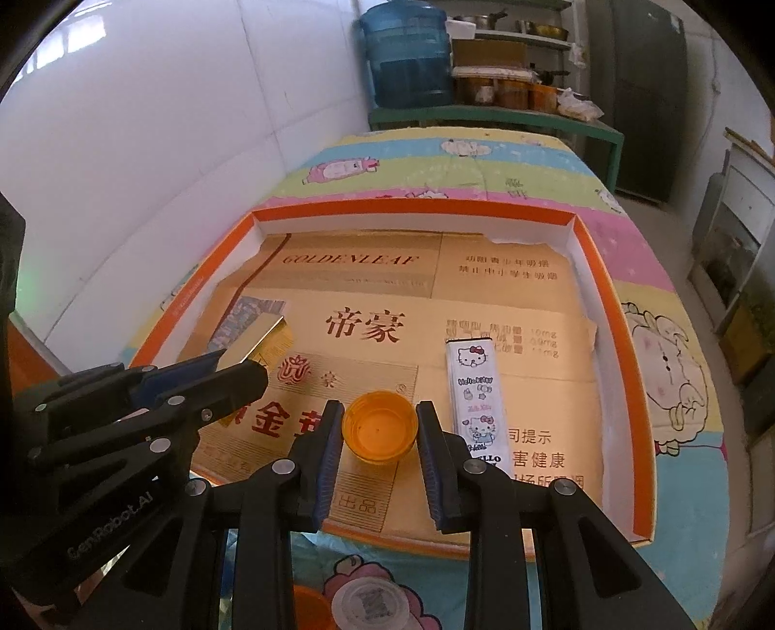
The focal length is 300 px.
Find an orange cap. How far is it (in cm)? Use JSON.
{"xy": [380, 420], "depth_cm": 12.0}
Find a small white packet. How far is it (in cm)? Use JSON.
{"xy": [472, 368], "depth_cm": 13.8}
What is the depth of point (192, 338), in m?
0.199
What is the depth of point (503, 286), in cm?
18.5
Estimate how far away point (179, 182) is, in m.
0.254
